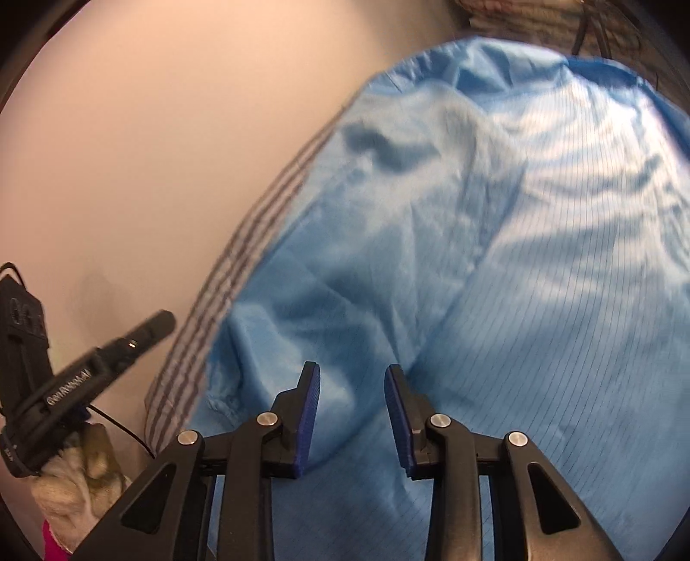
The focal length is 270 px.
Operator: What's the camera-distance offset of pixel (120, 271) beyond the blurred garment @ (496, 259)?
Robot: About 8.2 centimetres.
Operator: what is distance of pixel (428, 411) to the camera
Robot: About 7.9 centimetres.
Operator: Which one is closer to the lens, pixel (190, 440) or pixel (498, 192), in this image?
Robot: Pixel (190, 440).
